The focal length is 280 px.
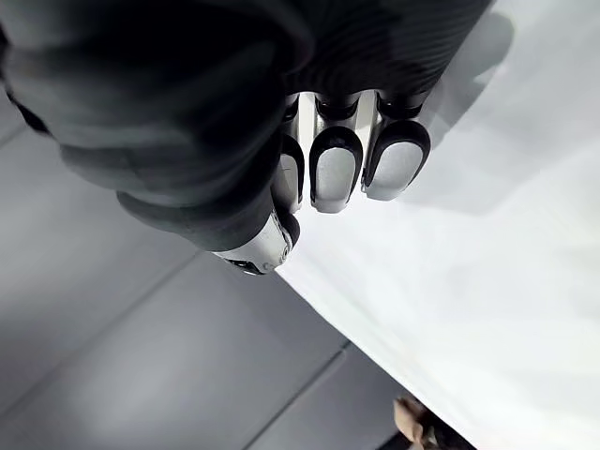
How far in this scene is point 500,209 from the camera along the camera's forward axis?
5.07 inches

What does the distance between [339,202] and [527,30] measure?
0.080 meters

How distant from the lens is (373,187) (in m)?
0.118

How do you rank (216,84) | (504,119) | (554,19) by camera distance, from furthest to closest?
(504,119), (554,19), (216,84)

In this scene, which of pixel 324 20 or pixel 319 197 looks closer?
pixel 324 20

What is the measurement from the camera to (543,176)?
107mm

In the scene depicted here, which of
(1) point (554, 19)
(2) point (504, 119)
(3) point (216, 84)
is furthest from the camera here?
(2) point (504, 119)

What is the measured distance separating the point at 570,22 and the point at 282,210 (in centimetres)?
10.4

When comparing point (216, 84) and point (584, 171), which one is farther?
point (584, 171)

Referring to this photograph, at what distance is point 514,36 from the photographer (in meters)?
0.087

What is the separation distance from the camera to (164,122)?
4.9cm

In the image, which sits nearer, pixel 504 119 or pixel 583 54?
pixel 583 54

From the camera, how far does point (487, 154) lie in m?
0.117

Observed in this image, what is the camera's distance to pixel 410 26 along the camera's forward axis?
6.5 cm

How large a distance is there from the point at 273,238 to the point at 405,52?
0.210 feet

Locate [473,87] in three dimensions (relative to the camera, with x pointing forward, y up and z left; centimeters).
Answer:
(10.5, 5.5, -6.7)

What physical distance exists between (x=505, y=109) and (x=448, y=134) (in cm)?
2.4

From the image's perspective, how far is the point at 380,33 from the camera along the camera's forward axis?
6.5 cm

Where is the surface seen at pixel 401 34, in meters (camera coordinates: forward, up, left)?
(0.066, 0.047, -0.025)

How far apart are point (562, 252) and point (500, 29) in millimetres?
95

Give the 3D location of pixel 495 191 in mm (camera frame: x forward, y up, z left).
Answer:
(125, 19, -89)

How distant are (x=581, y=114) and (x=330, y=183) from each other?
0.269 ft

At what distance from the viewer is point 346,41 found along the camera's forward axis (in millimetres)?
65
